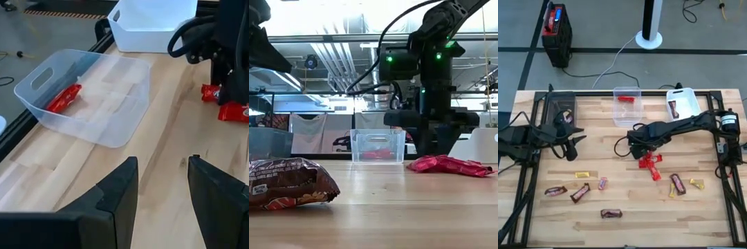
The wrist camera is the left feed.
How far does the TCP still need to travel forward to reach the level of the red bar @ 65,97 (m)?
0.317
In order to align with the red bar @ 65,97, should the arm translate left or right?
left
